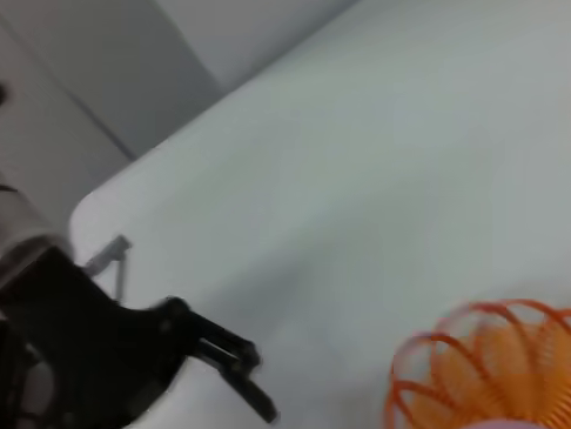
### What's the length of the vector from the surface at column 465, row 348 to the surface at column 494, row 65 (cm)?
24.7 cm

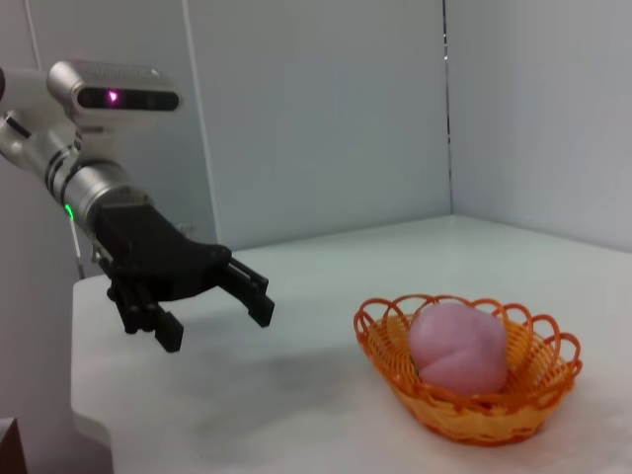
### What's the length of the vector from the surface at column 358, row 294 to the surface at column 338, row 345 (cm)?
12.9 cm

